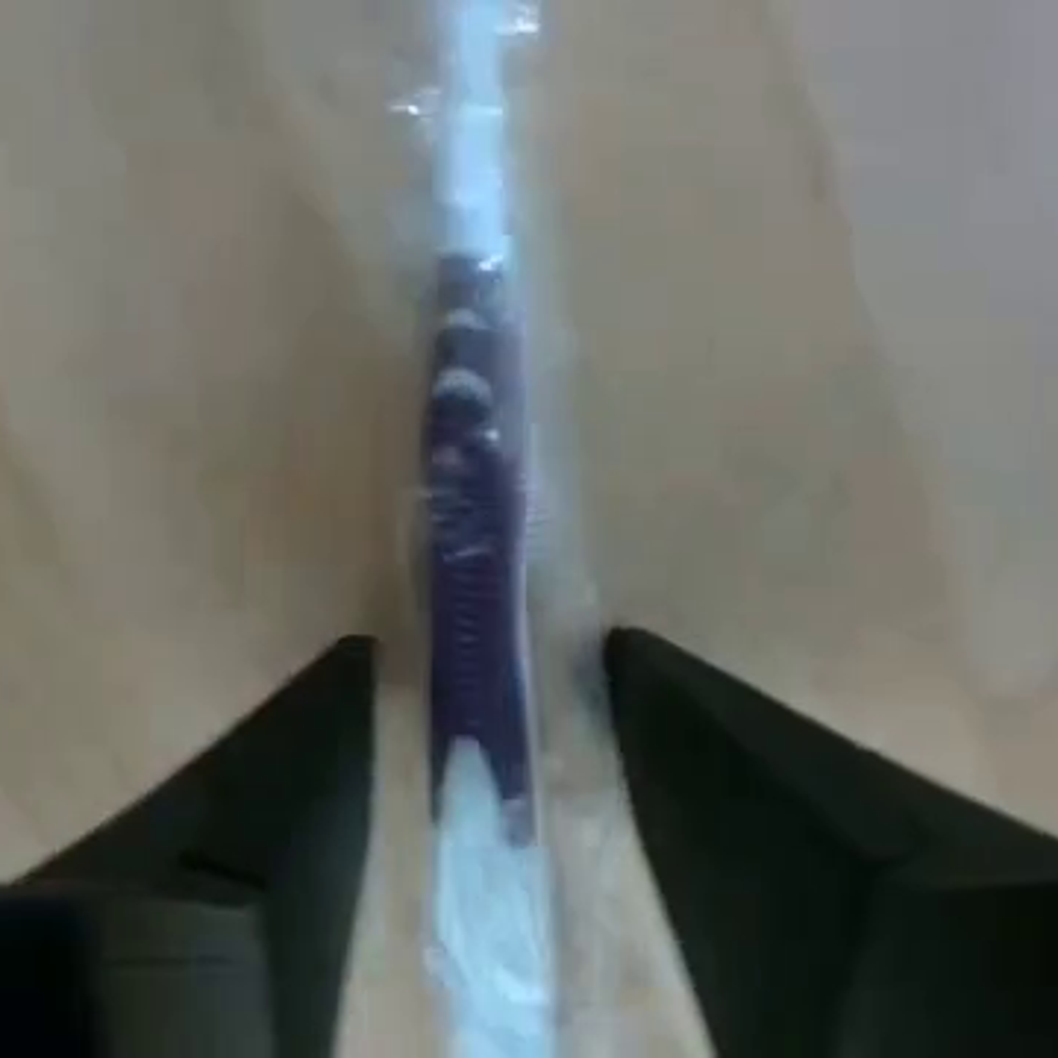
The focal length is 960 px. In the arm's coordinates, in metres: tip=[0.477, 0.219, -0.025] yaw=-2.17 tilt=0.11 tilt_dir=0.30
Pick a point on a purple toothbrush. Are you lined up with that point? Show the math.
Purple toothbrush: at (468, 504)
Spot straight below the gripper: (519, 683)
Error right in the image ≈ -0.005 m
Error up in the image ≈ 0.023 m
Image right, in the arm's axes = (cos(yaw), sin(yaw)) = (cos(-2.17), sin(-2.17)) = (-0.564, -0.826)
Image up, in the arm's axes = (-sin(yaw), cos(yaw)) = (0.826, -0.564)
Move = error right * image right + error up * image up = -0.005 * (-0.564, -0.826) + 0.023 * (0.826, -0.564) = (0.022, -0.009) m
Goal = tip + move = (0.477, 0.219) + (0.022, -0.009) = (0.499, 0.210) m
Distance to move = sqrt(0.022^2 + (-0.009)^2) = 0.024 m
Lined up (within 0.02 m)? 0.024 >= 0.02, so no
